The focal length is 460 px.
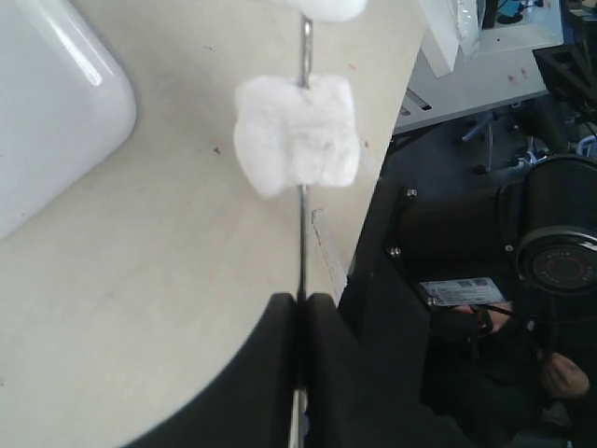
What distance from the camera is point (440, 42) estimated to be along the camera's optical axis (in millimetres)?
713

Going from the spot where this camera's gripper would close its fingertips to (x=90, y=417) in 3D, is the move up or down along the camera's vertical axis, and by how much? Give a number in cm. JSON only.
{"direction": "down", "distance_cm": 6.2}

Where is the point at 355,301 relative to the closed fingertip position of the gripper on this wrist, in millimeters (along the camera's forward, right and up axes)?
(250, 46, -47)

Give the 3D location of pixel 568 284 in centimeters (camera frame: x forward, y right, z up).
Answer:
(33.0, 19.3, -5.7)

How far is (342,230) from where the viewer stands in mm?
390

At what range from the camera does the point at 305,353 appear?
0.322 feet

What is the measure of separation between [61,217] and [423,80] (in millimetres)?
1544

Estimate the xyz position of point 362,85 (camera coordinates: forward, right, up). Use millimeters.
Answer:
(482, 68, 124)

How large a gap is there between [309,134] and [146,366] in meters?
0.17

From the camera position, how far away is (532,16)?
153.7cm

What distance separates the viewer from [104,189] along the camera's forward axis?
232 mm

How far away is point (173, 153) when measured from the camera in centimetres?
27.1

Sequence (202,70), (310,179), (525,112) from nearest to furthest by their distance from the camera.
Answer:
(310,179)
(202,70)
(525,112)

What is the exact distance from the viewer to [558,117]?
3530 mm

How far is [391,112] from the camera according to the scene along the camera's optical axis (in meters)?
0.52

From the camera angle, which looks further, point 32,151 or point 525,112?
point 525,112

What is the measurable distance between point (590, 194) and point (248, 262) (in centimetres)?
24.5

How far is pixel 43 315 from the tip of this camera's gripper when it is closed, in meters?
0.14

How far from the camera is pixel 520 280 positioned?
36.2 centimetres

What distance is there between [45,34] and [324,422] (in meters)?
0.23

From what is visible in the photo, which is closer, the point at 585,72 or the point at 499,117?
the point at 585,72

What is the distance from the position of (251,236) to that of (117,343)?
0.11m

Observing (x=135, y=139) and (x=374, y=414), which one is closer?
(x=374, y=414)

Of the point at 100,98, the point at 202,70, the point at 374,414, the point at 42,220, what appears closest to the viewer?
the point at 374,414

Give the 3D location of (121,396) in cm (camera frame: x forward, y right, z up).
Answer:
(21.6, -8.2, -9.0)

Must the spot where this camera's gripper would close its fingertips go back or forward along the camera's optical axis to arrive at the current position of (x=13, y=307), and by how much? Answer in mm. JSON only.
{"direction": "forward", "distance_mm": 71}

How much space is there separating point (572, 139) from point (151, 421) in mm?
4357
